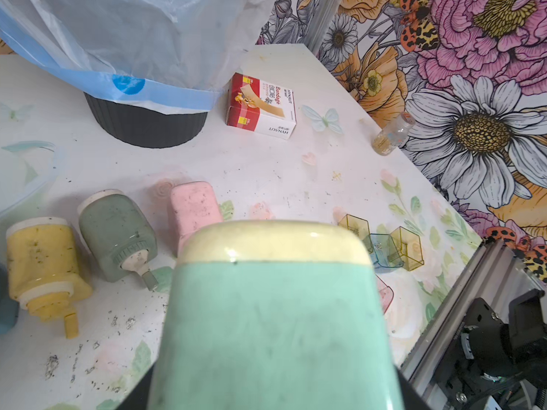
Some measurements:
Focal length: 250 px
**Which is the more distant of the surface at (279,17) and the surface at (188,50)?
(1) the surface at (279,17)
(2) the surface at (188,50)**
(1) the surface at (279,17)

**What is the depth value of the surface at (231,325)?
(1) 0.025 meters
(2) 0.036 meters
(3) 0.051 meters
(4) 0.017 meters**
(3) 0.051 meters

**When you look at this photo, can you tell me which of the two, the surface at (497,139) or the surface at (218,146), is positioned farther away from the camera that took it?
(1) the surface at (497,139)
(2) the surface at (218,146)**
(1) the surface at (497,139)

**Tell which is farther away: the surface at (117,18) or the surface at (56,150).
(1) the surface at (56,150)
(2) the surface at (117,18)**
(1) the surface at (56,150)

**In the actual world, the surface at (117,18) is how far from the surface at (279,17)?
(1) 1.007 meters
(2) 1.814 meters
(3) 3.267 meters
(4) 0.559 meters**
(4) 0.559 meters

